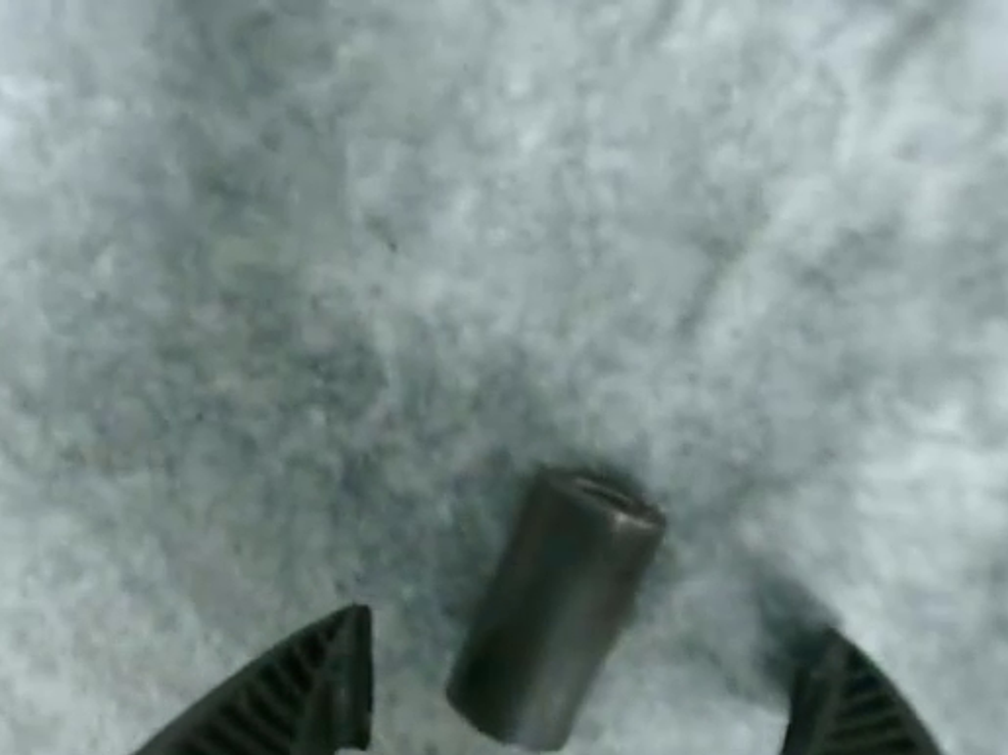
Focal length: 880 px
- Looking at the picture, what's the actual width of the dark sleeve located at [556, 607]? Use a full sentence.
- Edge to edge, the dark sleeve located at [556, 607] spans 0.017 meters.
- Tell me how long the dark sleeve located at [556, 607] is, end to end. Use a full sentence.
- The span of the dark sleeve located at [556, 607] along its longest direction is 0.039 meters.
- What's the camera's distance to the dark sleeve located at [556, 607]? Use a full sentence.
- The dark sleeve located at [556, 607] has a depth from the camera of 0.109 meters.
